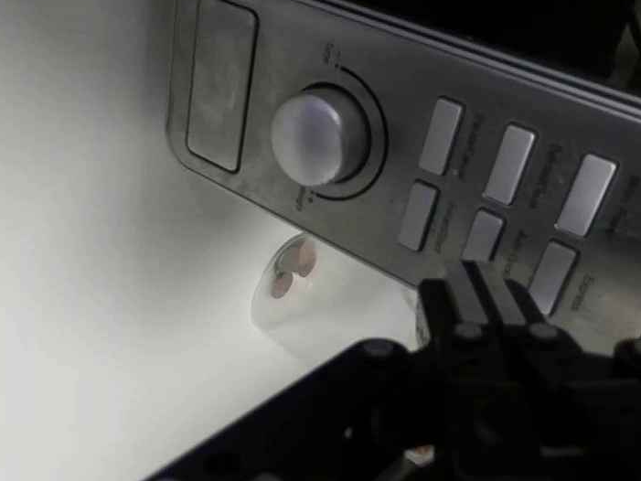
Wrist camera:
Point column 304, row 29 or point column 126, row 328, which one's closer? point column 304, row 29
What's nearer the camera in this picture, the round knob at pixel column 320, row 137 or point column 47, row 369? the round knob at pixel column 320, row 137
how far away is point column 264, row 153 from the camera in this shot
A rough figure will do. 22 cm
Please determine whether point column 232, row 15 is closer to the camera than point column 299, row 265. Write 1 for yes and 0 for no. 1
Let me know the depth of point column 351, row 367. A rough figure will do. 12 cm
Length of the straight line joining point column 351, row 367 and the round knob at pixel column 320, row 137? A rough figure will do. 9 cm
